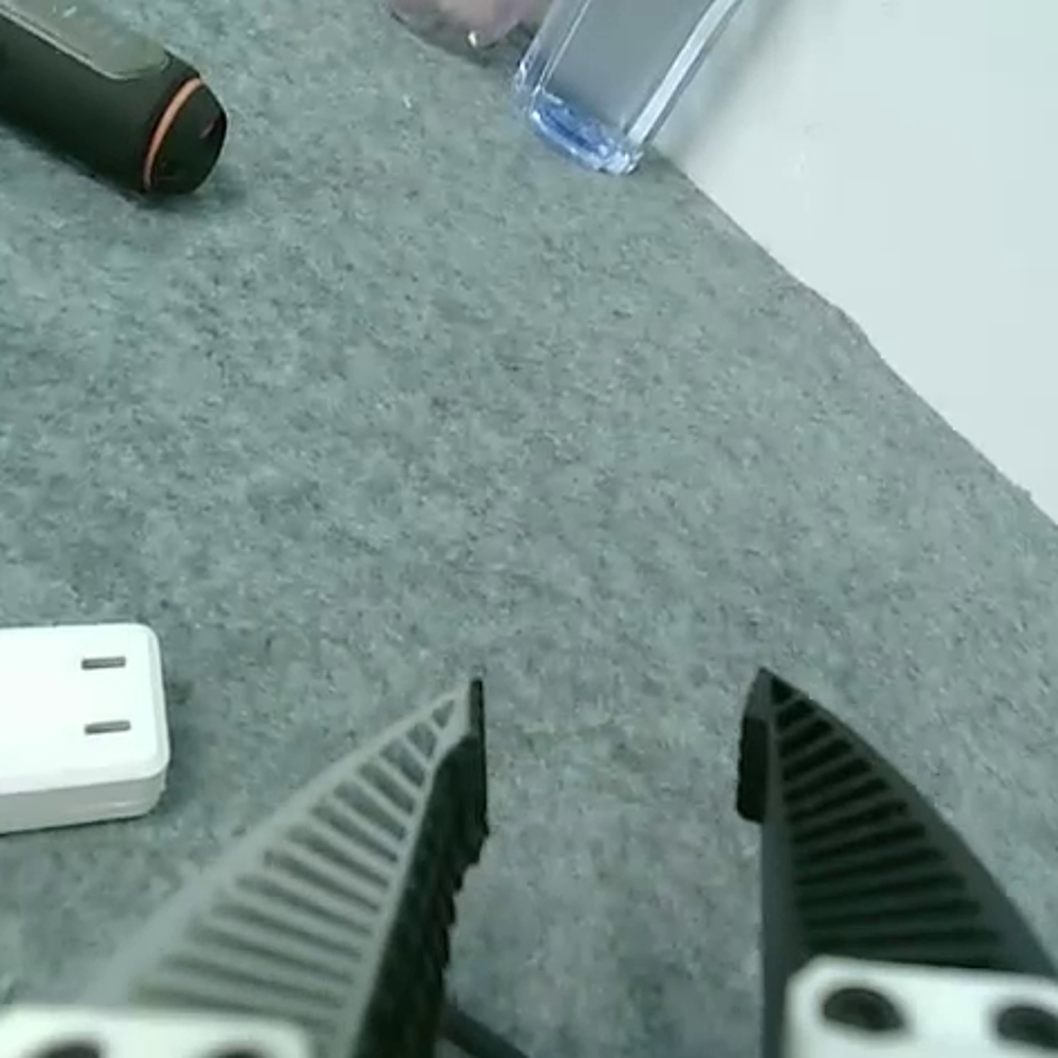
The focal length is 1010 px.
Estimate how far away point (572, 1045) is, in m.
0.200
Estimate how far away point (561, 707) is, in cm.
24.7
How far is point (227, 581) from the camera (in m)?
0.221
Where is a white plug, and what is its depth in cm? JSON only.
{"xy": [19, 727], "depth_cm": 16.3}
